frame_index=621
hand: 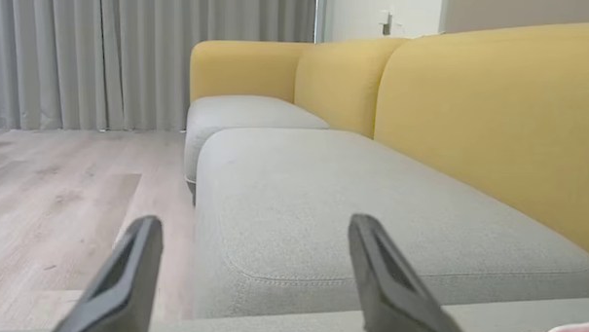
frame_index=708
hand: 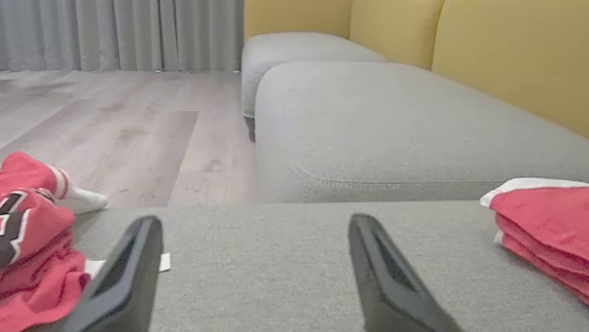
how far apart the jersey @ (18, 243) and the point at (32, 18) 12.5 ft.
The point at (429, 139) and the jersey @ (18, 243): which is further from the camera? The point at (429, 139).
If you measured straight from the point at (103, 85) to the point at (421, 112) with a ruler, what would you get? 8.8 ft.
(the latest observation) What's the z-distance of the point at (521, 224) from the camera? 1.2 ft.
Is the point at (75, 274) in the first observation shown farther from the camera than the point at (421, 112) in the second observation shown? Yes.
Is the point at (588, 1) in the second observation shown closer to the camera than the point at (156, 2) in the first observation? Yes.
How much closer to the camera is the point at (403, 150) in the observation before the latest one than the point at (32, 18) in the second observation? 6.5 ft.
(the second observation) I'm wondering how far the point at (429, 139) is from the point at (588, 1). 1.7 ft.
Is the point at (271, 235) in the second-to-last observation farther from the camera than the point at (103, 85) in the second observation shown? No.
